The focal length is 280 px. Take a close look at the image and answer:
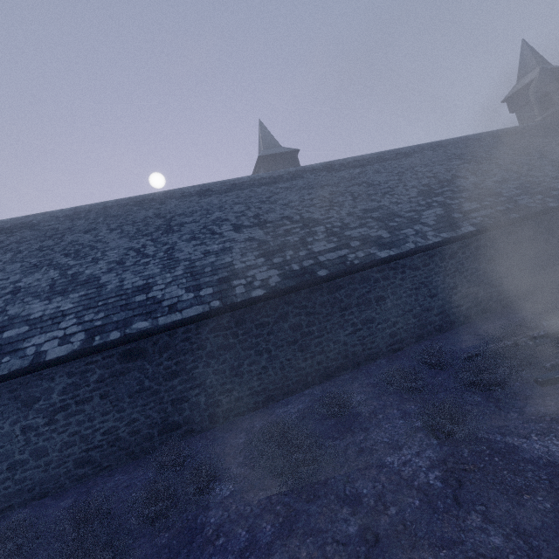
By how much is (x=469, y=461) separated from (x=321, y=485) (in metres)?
2.03

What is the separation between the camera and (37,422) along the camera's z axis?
625 cm

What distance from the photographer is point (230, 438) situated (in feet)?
20.7

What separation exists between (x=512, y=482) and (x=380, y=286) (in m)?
5.86

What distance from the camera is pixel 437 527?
2986mm

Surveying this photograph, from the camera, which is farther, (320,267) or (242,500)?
(320,267)

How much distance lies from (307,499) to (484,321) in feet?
27.0

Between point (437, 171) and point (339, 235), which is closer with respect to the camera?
point (339, 235)

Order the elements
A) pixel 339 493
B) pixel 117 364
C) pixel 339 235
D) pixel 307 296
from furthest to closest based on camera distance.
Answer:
pixel 339 235 → pixel 307 296 → pixel 117 364 → pixel 339 493

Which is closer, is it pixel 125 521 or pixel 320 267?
pixel 125 521

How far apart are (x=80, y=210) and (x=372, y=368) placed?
13696mm

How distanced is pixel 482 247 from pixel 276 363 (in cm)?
828

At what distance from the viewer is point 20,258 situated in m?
9.52

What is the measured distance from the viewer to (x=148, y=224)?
36.7 ft

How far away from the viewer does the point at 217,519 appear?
4.04 m

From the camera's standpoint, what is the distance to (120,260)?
9148 millimetres

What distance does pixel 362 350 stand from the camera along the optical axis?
27.3ft

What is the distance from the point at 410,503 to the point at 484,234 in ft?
31.8

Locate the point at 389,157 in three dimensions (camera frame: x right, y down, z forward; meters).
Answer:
(6.53, -7.26, 16.66)

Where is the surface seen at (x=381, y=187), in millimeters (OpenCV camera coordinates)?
(4798, -4345, 13180)

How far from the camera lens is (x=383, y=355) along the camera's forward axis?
8.46m

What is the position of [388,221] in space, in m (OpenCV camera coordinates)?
(4.08, -2.18, 10.48)

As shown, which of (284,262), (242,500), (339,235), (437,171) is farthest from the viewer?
(437,171)
